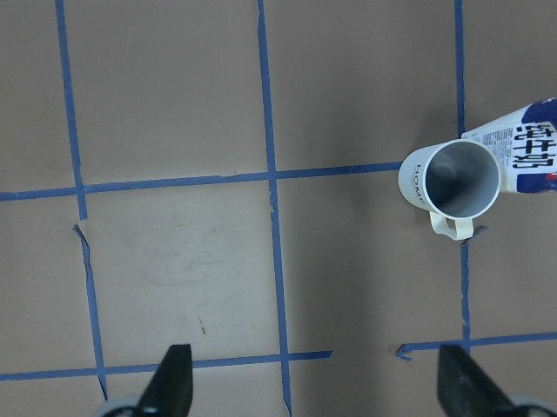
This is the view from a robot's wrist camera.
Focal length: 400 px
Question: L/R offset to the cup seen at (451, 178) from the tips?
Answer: Right: 196 millimetres

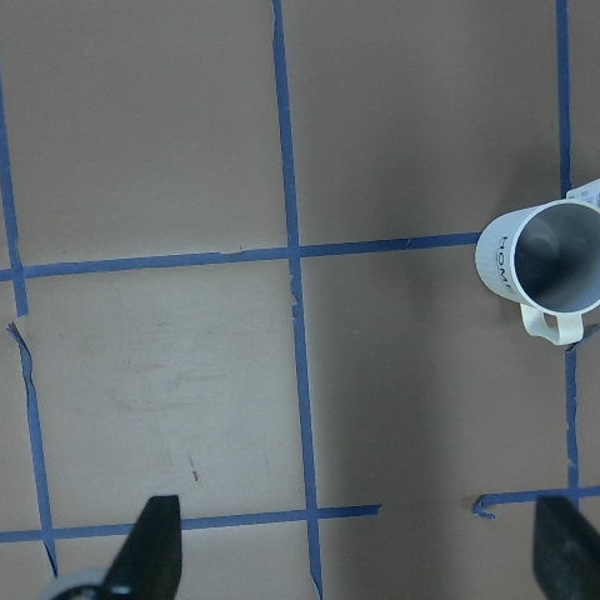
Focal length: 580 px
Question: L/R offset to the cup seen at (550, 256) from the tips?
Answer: Right: 194 millimetres

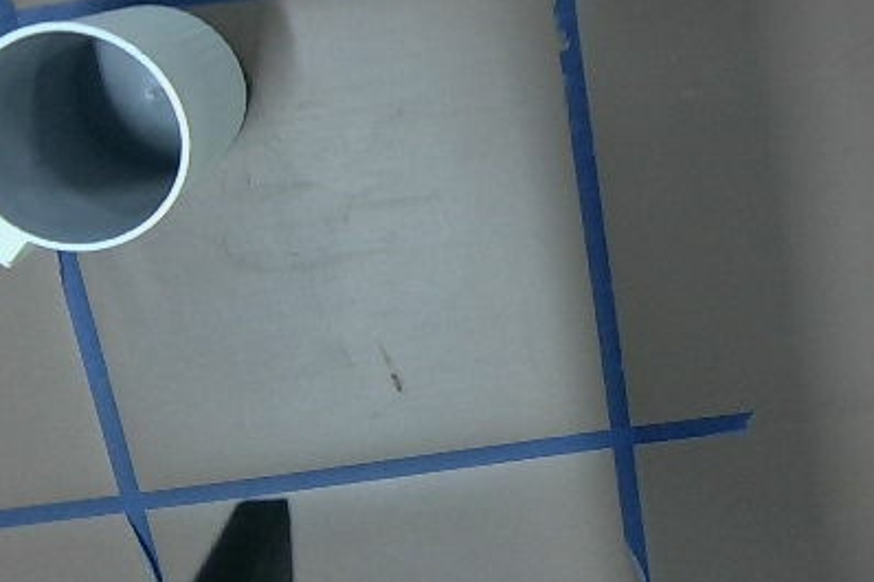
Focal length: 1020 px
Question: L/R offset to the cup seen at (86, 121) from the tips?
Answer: Left: 204 millimetres

